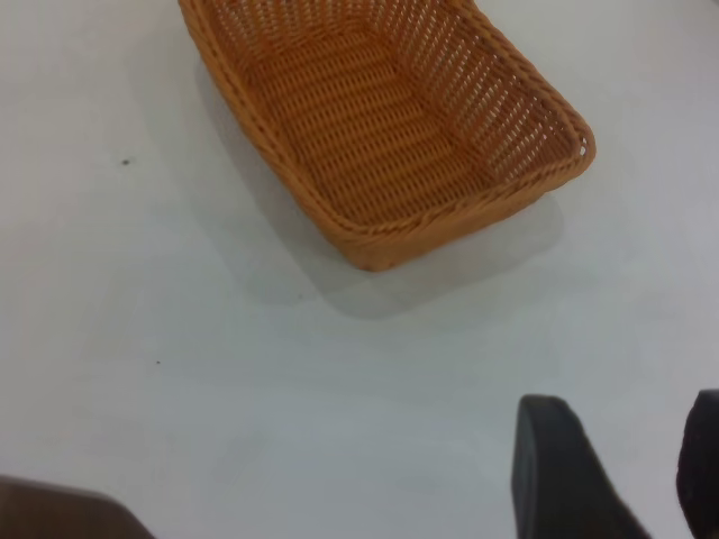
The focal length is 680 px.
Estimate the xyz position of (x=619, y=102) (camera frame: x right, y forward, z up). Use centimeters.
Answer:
(23.0, 59.8, 15.0)

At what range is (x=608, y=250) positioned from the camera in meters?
0.518

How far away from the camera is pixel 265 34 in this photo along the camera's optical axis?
0.553m

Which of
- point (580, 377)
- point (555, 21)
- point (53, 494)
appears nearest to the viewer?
point (53, 494)

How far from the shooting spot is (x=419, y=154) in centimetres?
53.5

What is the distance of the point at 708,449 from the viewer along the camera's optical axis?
11.9cm

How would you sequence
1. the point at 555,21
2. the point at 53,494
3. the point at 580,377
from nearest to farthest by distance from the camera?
the point at 53,494 → the point at 580,377 → the point at 555,21

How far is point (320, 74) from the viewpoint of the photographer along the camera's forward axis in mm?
568

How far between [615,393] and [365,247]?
20.3 cm

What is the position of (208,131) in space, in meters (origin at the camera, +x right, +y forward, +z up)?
(-0.115, 0.544, 0.114)

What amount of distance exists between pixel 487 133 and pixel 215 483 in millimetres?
318

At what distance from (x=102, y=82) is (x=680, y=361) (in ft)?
1.600

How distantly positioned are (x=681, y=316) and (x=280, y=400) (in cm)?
29.1

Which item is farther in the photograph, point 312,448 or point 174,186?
point 174,186

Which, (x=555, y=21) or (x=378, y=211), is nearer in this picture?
(x=378, y=211)

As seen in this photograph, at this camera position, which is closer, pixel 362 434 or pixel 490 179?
pixel 362 434

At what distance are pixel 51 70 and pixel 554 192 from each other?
1.370 ft

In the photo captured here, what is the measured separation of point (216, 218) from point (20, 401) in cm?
17.7

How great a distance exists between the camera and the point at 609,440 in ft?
1.451

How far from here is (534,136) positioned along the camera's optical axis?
19.22 inches

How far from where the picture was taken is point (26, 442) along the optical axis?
1.357 ft

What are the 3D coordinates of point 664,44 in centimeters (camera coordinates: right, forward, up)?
(28.9, 64.1, 21.5)

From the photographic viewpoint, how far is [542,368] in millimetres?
464
